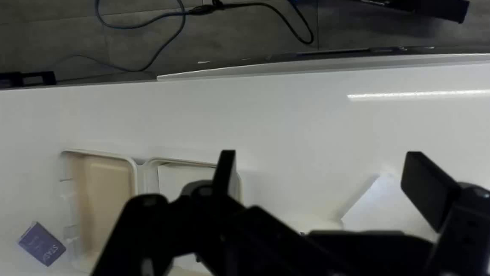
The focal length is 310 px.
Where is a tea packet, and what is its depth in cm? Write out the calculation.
Location: (42, 244)
Opposite edges: (26, 231), (57, 259)
Apparent span = √((57 - 26)² + (259 - 231)²) = 42 px
Actual span ≈ 7.9 cm
Depth = focal length · actual span / apparent span = 310 · 7.9 / 42 = 58.3 cm
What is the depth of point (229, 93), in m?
0.469
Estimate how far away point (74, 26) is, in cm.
129.2
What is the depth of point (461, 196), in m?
0.115
